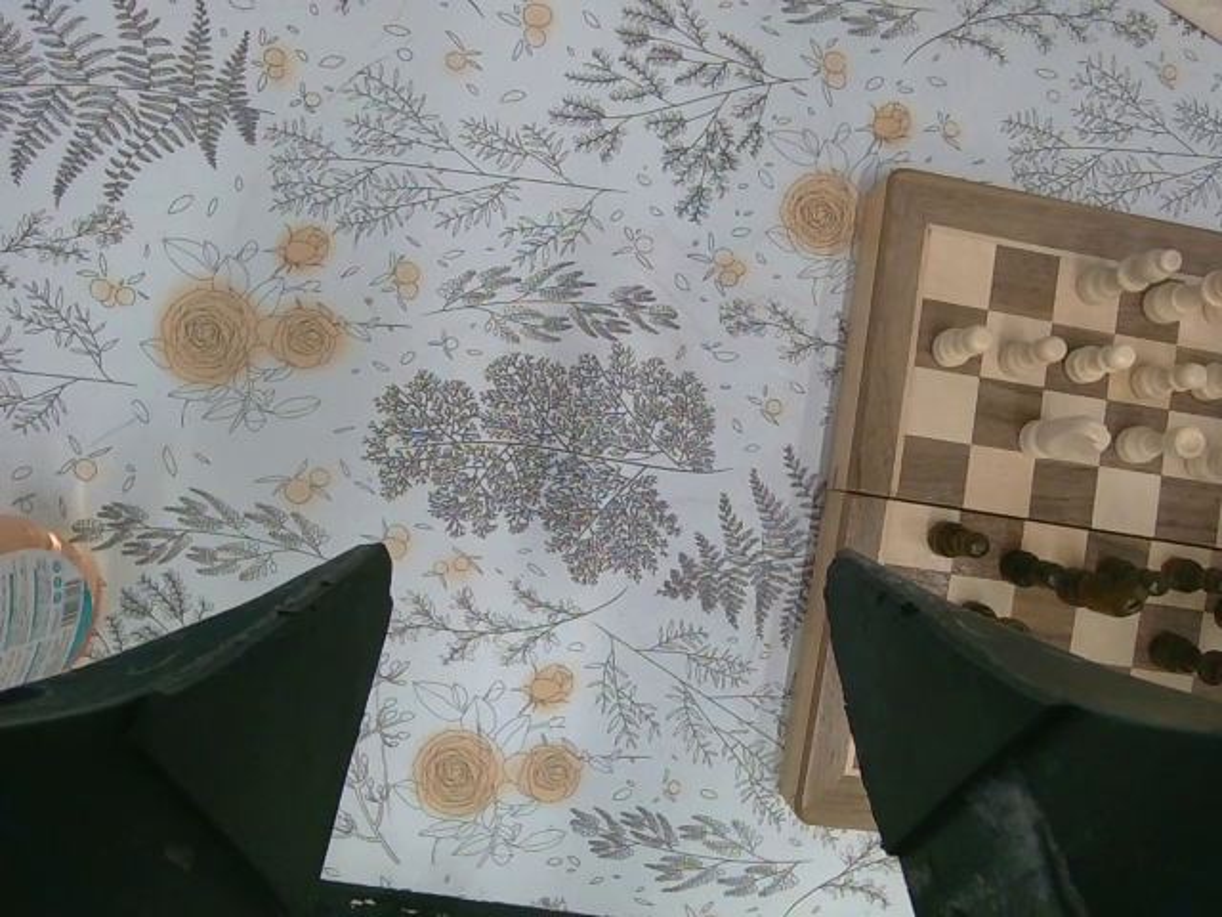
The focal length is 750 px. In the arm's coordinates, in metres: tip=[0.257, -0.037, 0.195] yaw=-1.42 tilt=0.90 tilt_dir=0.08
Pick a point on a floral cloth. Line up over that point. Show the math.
Floral cloth: at (468, 285)
Going straight down, the gripper lands at: (569, 520)
Offset right in the picture ~ -0.046 m
Offset up in the picture ~ 0.104 m
Picture right, in the arm's axes = (cos(yaw), sin(yaw)) = (cos(-1.42), sin(-1.42)) = (0.150, -0.989)
Picture up, in the arm's axes = (-sin(yaw), cos(yaw)) = (0.989, 0.150)
Move = offset right * picture right + offset up * picture up = -0.046 * (0.150, -0.989) + 0.104 * (0.989, 0.150) = (0.096, 0.061) m
New position = tip + move = (0.257, -0.037) + (0.096, 0.061) = (0.353, 0.024) m
Length of the move = sqrt(0.096**2 + 0.061**2) = 0.114 m
Already lined up (within 0.02 m)? 0.114 >= 0.02, so no
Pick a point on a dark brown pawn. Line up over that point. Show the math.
Dark brown pawn: at (1173, 650)
Going straight down, the gripper lands at: (569, 520)
Offset right in the picture ~ 0.269 m
Offset up in the picture ~ -0.053 m
Picture right, in the arm's axes = (cos(yaw), sin(yaw)) = (cos(-1.42), sin(-1.42)) = (0.150, -0.989)
Picture up, in the arm's axes = (-sin(yaw), cos(yaw)) = (0.989, 0.150)
Move = offset right * picture right + offset up * picture up = 0.269 * (0.150, -0.989) + (-0.053) * (0.989, 0.150) = (-0.012, -0.274) m
New position = tip + move = (0.257, -0.037) + (-0.012, -0.274) = (0.245, -0.311) m
Length of the move = sqrt((-0.012)**2 + (-0.274)**2) = 0.274 m
Already lined up (within 0.02 m)? 0.274 >= 0.02, so no
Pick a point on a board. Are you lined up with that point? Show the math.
Board: at (957, 253)
Going straight down, the gripper lands at: (569, 520)
Offset right in the picture ~ 0.167 m
Offset up in the picture ~ 0.120 m
Picture right, in the arm's axes = (cos(yaw), sin(yaw)) = (cos(-1.42), sin(-1.42)) = (0.150, -0.989)
Picture up, in the arm's axes = (-sin(yaw), cos(yaw)) = (0.989, 0.150)
Move = offset right * picture right + offset up * picture up = 0.167 * (0.150, -0.989) + 0.120 * (0.989, 0.150) = (0.144, -0.147) m
New position = tip + move = (0.257, -0.037) + (0.144, -0.147) = (0.401, -0.184) m
Length of the move = sqrt(0.144**2 + (-0.147)**2) = 0.206 m
Lined up (within 0.02 m)? 0.206 >= 0.02, so no
